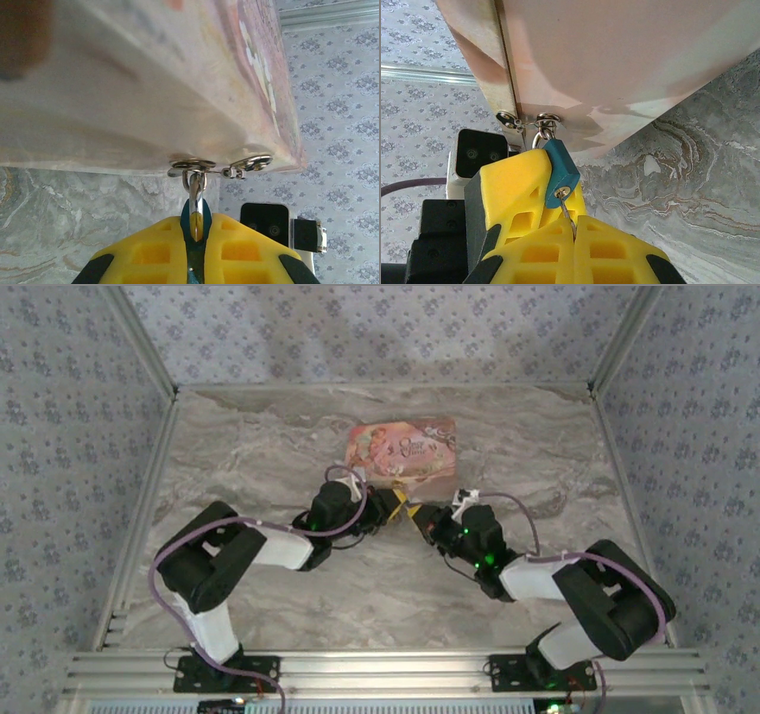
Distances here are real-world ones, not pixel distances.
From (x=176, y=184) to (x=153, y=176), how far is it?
0.070m

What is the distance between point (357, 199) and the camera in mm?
564

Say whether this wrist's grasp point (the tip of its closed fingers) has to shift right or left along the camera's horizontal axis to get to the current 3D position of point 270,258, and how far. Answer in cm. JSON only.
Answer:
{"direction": "right", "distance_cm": 1.9}

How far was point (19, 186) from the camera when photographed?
125 mm

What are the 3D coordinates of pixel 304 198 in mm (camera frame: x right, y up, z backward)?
(293, -145, -603)

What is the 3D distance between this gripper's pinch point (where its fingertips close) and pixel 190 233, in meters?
0.018

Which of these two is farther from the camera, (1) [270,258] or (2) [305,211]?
(2) [305,211]

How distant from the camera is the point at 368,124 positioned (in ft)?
1.881

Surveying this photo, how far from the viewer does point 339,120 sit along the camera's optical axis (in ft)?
1.951

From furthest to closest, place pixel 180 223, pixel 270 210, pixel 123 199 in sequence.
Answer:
pixel 123 199 > pixel 270 210 > pixel 180 223

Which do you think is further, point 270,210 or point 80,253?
point 270,210

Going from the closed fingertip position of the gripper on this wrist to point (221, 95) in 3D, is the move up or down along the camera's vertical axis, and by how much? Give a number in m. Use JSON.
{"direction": "up", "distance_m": 0.045}

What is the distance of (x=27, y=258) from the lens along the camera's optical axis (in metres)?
0.131

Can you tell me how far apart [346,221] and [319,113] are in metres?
0.281

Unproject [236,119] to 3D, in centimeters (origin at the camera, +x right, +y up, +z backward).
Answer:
(1.0, 0.5, -5.4)

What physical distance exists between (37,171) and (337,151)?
25.54 inches

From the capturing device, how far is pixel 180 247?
0.217 ft

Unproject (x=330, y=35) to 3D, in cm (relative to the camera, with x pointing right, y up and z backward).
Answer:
(37.2, 28.9, -61.8)

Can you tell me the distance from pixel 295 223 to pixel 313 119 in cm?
51.1

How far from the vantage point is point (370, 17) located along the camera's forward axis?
58.7 centimetres

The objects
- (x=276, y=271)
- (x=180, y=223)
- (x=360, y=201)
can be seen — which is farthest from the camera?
(x=360, y=201)

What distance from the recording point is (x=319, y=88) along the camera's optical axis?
0.617 meters

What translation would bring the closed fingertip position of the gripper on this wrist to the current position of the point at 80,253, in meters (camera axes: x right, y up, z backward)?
(-0.083, -0.045, -0.074)

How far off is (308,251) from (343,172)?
0.499m

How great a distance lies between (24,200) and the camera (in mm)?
128

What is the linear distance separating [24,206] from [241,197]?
58.6cm

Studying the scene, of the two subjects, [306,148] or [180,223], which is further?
[306,148]
